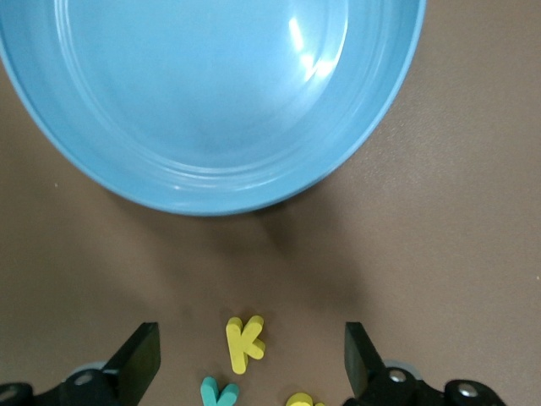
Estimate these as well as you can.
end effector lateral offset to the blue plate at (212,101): 2 cm to the left
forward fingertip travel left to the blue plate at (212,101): 2 cm
